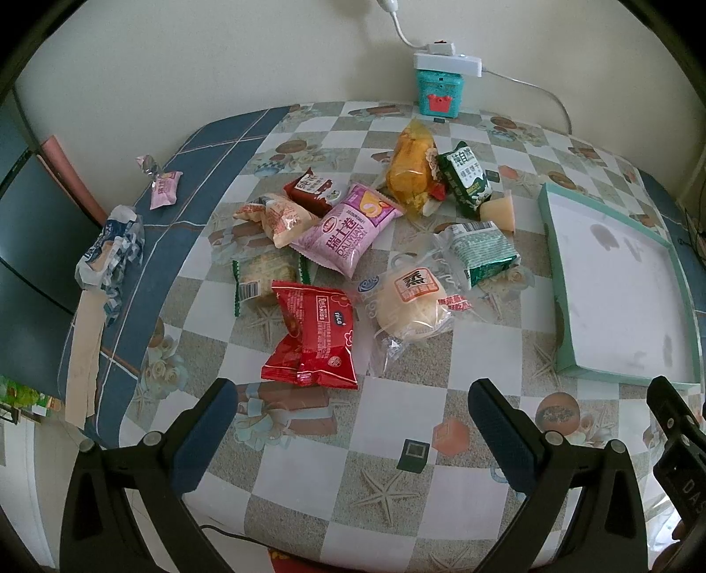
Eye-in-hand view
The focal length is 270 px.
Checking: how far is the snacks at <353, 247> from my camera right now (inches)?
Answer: 9.3
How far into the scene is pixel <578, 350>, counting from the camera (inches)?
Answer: 7.4
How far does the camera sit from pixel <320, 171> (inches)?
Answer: 13.2
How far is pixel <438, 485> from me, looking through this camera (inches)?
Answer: 6.4
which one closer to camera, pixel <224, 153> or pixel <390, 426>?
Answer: pixel <390, 426>
